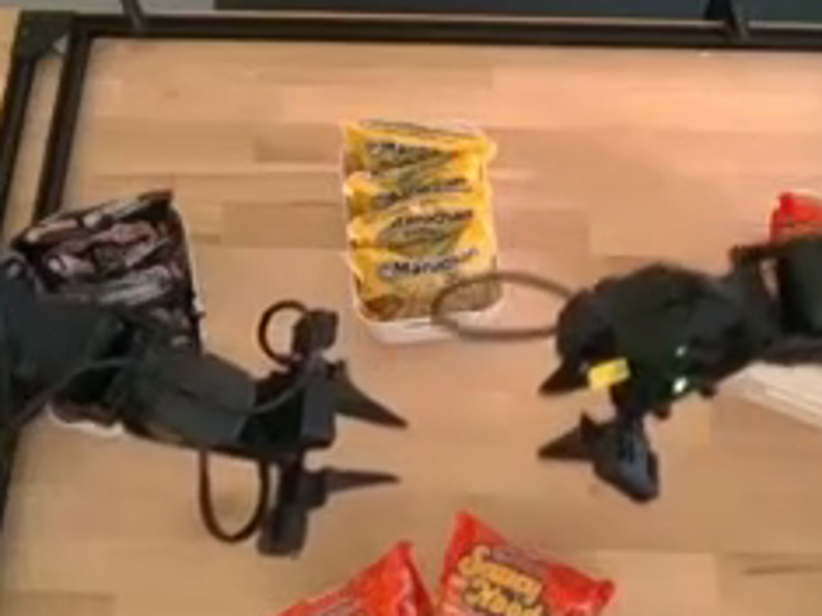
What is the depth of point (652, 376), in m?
0.79
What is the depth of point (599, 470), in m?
0.76
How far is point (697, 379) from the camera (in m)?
0.78
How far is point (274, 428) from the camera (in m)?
0.78
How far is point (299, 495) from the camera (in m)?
0.80
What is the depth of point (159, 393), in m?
0.71
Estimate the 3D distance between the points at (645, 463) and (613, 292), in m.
0.15
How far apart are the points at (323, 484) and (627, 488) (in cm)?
21.9
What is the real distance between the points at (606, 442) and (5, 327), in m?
0.41
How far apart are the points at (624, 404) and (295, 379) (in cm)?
23.9
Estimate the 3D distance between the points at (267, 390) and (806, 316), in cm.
37.4
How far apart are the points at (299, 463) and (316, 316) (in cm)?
11.0
